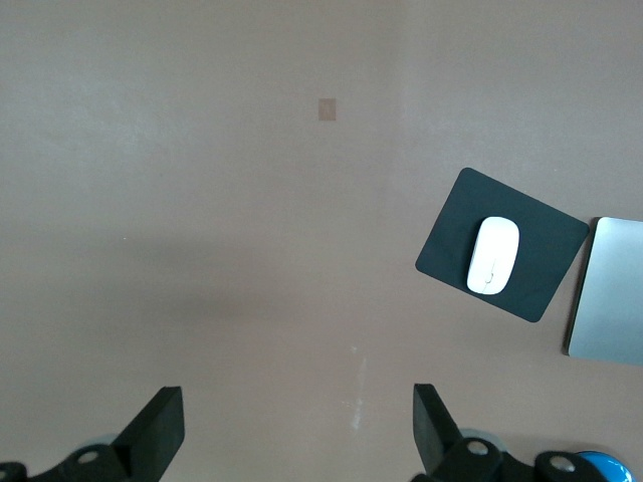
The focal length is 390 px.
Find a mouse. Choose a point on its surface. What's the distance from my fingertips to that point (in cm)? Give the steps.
Where the fingertips would meet: at (300, 392), depth ≈ 16.4 cm
Mouse: at (498, 235), depth ≈ 53.4 cm
Ahead = object depth − fingertip depth = 53.4 − 16.4 = 37.0 cm
Right of the fingertips ≈ 25.0 cm
Down from the fingertips ≈ -7.6 cm
Distance = √(ahead² + right² + down²) = √(37.0² + 25.0² + (-7.6)²) = 45.3 cm
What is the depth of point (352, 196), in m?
0.55
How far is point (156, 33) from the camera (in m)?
0.52
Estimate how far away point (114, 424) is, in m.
0.61
